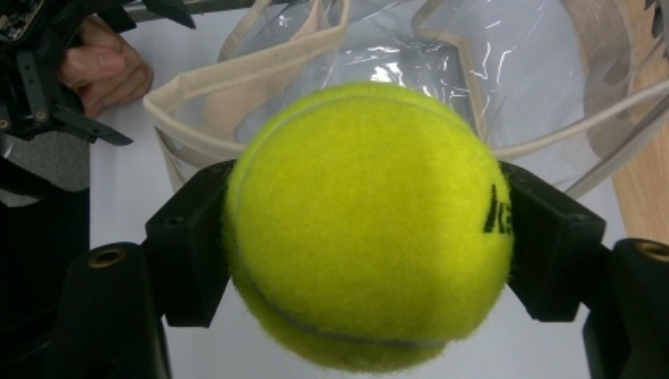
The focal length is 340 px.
- How far should the jaws open to grab the ball?
A. 4in
B. 3in
C. 7in
- B
- How far does the camera sit from the ball?
A. 3in
B. 4in
- A
